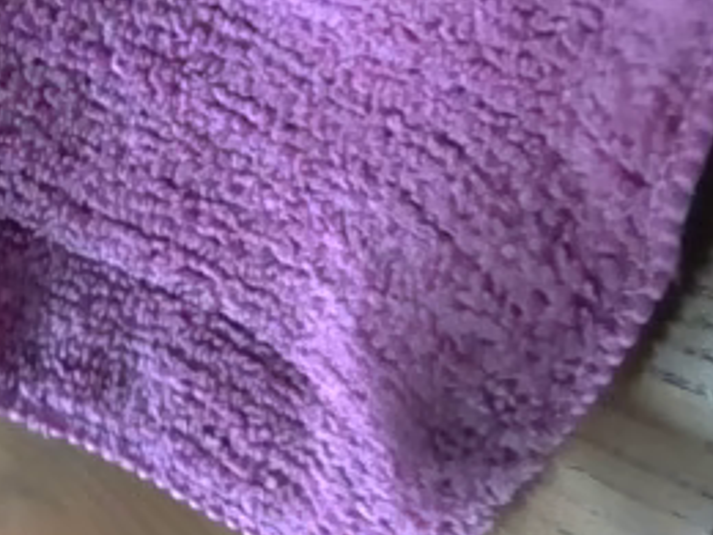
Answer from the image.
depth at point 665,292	8.3 centimeters
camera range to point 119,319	13.5 centimeters
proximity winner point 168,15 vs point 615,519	point 615,519
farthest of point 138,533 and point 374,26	point 138,533
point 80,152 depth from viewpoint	13.2 centimeters
